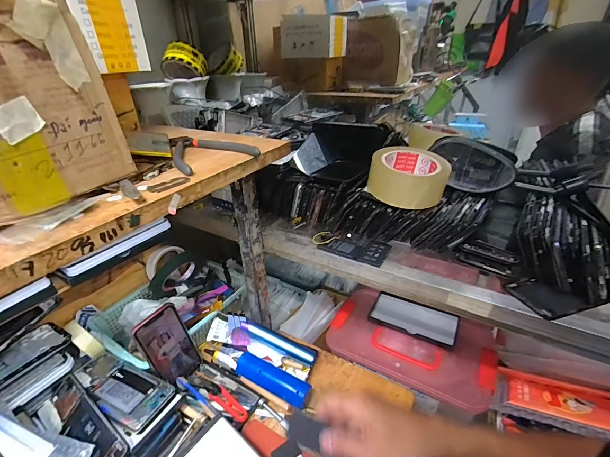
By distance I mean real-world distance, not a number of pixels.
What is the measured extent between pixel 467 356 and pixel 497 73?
7.409 feet

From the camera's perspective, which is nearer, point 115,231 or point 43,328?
point 115,231

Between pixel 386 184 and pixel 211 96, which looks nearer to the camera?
pixel 386 184

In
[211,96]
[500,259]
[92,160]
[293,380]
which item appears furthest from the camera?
[211,96]

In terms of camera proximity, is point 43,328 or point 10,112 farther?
point 43,328

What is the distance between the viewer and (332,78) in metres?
0.886

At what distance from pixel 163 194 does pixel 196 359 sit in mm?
387

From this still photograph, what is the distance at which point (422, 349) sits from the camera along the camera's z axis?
24.17 inches

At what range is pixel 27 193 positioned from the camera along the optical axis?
235mm

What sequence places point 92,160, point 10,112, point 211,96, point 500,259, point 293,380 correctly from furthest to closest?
point 211,96, point 293,380, point 500,259, point 92,160, point 10,112

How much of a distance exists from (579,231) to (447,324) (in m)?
0.332

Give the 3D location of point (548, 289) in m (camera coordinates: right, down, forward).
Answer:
(0.303, 0.076, 0.390)

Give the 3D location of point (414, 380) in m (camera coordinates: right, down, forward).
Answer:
(0.201, 0.280, 0.569)

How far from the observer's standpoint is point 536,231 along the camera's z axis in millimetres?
390

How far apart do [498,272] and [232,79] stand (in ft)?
2.282

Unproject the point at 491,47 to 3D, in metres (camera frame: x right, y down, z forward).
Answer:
(1.216, -1.183, 2.058)

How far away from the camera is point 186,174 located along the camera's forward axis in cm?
32.4

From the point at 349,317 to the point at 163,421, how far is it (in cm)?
40.7

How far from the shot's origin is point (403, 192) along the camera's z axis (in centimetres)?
45.4

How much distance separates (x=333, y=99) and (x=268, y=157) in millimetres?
281

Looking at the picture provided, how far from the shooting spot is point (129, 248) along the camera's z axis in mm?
523

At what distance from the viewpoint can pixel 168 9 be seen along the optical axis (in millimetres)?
666

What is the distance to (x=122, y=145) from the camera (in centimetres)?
28.8
